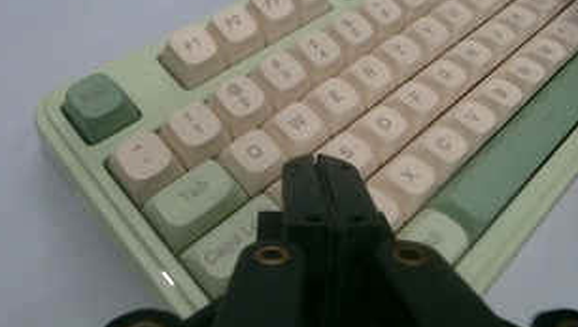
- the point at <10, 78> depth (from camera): 177 millimeters
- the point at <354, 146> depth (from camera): 137 millimeters
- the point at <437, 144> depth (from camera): 142 millimeters
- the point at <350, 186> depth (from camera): 88 millimeters
